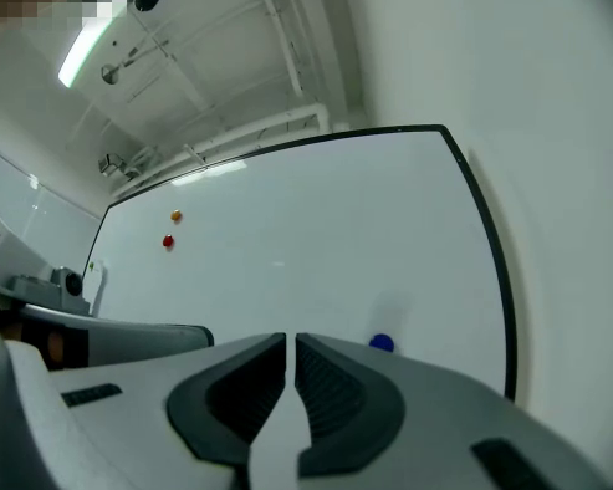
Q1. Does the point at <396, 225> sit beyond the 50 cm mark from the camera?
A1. no

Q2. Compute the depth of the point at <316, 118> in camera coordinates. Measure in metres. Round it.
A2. Approximately 1.49 m.

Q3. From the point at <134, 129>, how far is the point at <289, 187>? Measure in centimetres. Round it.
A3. 343 cm or so.

